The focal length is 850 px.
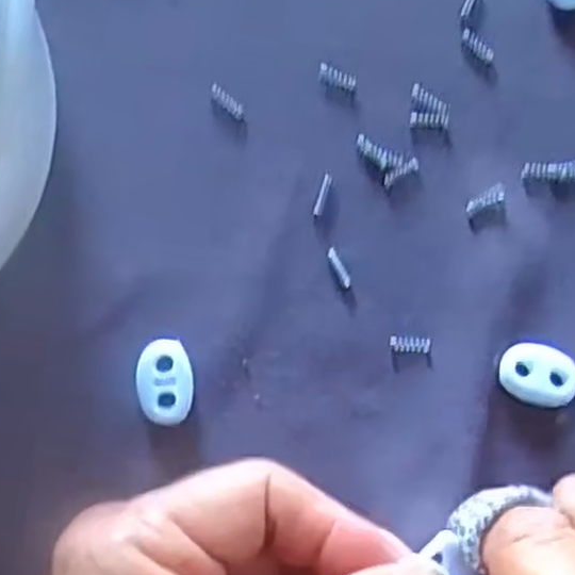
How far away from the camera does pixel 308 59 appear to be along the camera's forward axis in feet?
0.848

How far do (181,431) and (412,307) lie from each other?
0.075m

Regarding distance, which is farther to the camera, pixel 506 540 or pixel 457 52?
pixel 457 52

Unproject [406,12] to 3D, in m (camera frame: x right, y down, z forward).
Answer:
(0.036, -0.083, 0.259)

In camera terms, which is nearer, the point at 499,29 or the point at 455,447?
the point at 455,447

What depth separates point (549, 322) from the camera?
24.3 centimetres

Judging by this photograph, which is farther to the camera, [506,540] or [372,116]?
[372,116]

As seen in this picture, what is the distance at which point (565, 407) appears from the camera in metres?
0.239

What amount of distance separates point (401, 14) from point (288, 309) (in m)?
0.096

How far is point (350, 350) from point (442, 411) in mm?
31

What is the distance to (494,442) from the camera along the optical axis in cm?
23.8

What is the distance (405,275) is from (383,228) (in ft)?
0.051

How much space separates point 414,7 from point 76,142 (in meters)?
0.108

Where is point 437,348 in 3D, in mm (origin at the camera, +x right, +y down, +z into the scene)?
(43, 18, 240)

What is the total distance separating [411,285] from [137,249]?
8.0cm

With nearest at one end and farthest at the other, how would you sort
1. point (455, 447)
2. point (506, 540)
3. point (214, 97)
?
point (506, 540) < point (455, 447) < point (214, 97)

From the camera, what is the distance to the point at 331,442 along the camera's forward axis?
9.32 inches

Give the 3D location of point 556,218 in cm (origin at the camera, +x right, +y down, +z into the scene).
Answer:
(8.0, -2.0, 24.9)

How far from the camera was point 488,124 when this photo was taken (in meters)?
0.253

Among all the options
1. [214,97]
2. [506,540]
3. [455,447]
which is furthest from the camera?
[214,97]

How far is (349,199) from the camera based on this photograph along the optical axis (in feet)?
0.823

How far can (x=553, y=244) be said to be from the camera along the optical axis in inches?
9.73

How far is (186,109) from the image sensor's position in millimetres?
255
